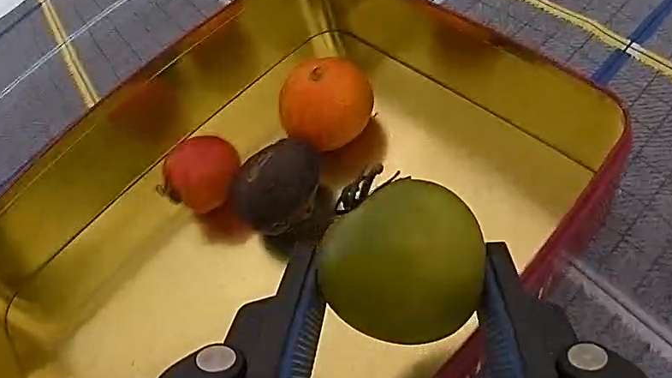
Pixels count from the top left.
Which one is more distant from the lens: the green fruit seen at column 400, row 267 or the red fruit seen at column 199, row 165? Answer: The red fruit lies farther out.
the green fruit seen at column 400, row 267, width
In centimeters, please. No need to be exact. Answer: Just about 4 cm.
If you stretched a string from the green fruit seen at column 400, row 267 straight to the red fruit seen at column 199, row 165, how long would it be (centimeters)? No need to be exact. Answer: About 13 cm.
